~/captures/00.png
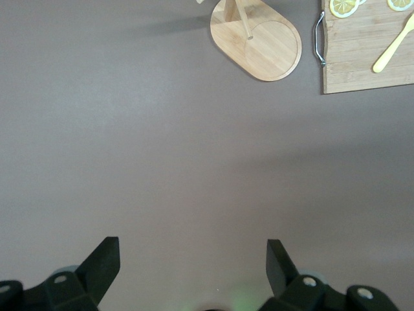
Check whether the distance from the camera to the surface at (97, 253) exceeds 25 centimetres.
no
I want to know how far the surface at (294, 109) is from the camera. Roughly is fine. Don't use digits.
fifty-nine centimetres
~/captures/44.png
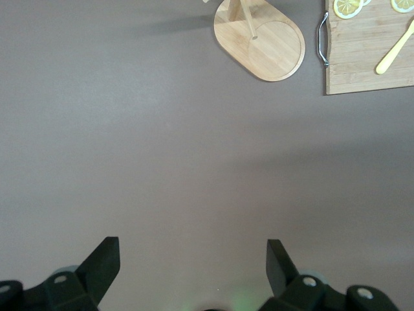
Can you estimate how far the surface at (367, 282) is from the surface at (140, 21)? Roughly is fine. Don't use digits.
eighty-nine centimetres
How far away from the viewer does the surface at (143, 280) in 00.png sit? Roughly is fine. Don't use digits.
sixty-eight centimetres
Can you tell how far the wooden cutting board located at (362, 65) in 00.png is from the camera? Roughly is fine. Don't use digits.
fifty-six centimetres
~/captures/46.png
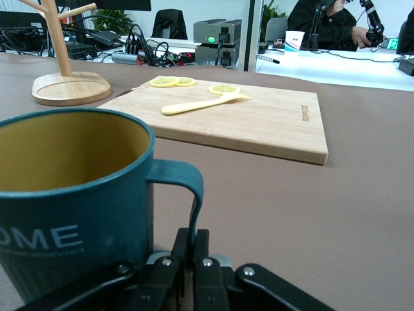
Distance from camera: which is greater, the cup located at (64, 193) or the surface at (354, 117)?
the surface at (354, 117)
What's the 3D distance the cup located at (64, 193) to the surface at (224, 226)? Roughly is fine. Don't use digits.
fifteen centimetres
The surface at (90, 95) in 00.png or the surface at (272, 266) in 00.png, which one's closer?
the surface at (272, 266) in 00.png
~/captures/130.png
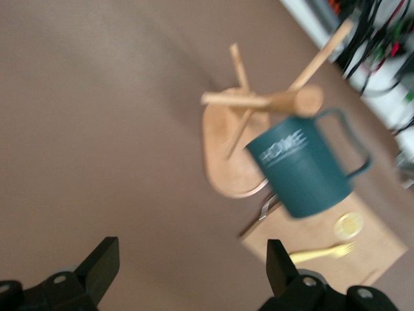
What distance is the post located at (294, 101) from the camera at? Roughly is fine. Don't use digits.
twenty-two centimetres
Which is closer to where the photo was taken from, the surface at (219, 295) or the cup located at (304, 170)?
the cup located at (304, 170)
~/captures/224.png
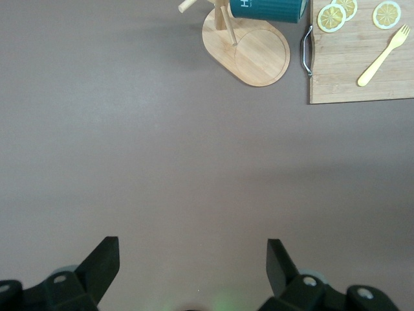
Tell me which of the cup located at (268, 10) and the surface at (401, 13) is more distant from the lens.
the surface at (401, 13)
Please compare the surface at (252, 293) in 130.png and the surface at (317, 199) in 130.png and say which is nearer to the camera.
the surface at (317, 199) in 130.png
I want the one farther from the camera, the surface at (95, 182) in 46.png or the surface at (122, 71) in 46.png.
the surface at (122, 71) in 46.png
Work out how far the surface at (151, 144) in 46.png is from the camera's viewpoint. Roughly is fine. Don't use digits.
ten centimetres
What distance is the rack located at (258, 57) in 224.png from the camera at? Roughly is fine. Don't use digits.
fifty-eight centimetres
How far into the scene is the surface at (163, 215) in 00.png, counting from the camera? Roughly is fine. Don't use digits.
sixty-four centimetres
